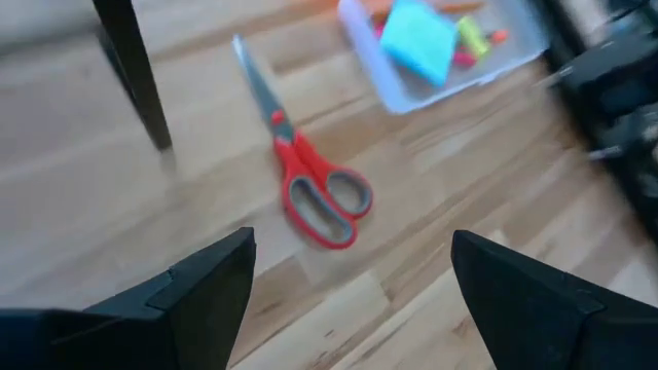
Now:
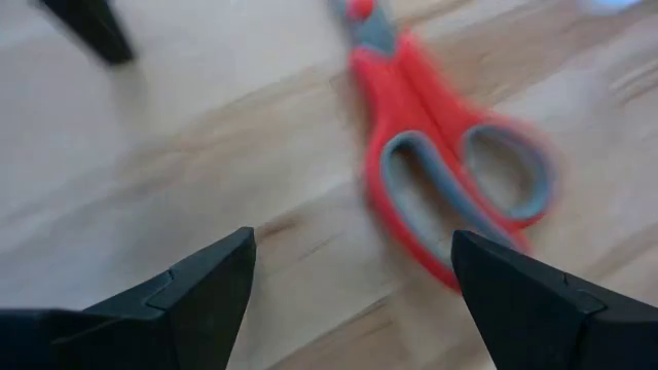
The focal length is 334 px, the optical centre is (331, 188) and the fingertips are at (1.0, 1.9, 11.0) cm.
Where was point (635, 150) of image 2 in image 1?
[416, 179]
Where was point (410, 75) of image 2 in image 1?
[301, 149]
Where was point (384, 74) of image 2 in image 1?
[289, 149]
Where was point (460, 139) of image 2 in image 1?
[325, 178]
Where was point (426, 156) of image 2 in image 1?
[310, 187]
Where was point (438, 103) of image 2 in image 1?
[314, 162]
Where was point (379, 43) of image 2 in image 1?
[286, 134]
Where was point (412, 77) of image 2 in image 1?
[302, 150]
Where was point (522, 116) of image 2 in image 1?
[354, 167]
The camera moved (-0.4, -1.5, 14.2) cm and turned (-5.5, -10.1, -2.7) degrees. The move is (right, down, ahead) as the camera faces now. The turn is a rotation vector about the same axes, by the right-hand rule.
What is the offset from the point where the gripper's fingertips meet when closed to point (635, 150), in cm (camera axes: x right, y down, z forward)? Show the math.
In image 1: (416, 179)
Lens distortion: small
Corrected for the turn = (416, 179) rotated by (5.5, 10.1, 2.7) degrees = (484, 151)
Disparity in x = 484 - 635 = -151 px
Pixels from centre = 484 - 331 = 153 px
Depth = (focal length × move right - pixels from centre × move ahead) / disparity = (334 × (-0.4) - 153 × 14.2) / (-151) = (-133.6 - 2172.6) / (-151) = -2306.2 / (-151) = 15.3 cm
Right of the camera ≈ 14.2 cm
Down from the camera ≈ -1.7 cm
Offset = (right, down, depth) - fingertips = (14.2, -1.7, 15.3) - (1.0, 1.9, 11.0) = (13.2, -3.6, 4.3) cm
Between the fingers? no
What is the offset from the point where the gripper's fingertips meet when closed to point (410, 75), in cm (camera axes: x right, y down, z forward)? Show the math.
In image 1: (301, 149)
Lens distortion: small
Corrected for the turn = (301, 149) rotated by (5.5, 10.1, 2.7) degrees = (363, 116)
Disparity in x = 363 - 410 = -47 px
Pixels from centre = 363 - 331 = 32 px
Depth = (focal length × move right - pixels from centre × move ahead) / disparity = (334 × (-0.4) - 32 × 14.2) / (-47) = (-133.6 - 454.4) / (-47) = -588 / (-47) = 12.5 cm
Right of the camera = (x - centre x) × depth / focal length = (410 - 331) × 12.5 / 334 = 3.0 cm
Down from the camera = (y - centre y) × depth / focal length = (75 - 188) × 12.5 / 334 = -4.2 cm
Offset = (right, down, depth) - fingertips = (3.0, -4.2, 12.5) - (1.0, 1.9, 11.0) = (2.0, -6.1, 1.5) cm
Between the fingers? no
